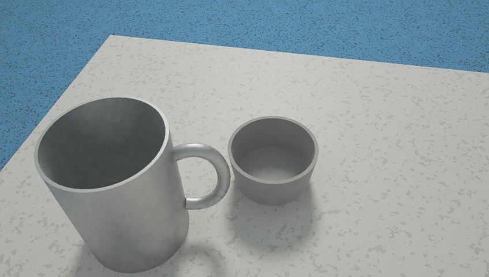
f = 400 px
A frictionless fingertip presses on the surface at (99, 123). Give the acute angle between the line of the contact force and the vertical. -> About 90°
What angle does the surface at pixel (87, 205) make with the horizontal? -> About 90°
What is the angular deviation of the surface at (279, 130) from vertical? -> About 7°
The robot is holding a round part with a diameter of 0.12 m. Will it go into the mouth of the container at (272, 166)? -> No
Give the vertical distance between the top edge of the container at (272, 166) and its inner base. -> About 0.03 m
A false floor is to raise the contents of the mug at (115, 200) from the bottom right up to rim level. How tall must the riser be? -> About 0.11 m
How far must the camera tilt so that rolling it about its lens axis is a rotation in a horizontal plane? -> About 43°
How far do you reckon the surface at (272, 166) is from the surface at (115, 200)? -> About 0.17 m
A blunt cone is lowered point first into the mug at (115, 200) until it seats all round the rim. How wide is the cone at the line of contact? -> About 0.08 m
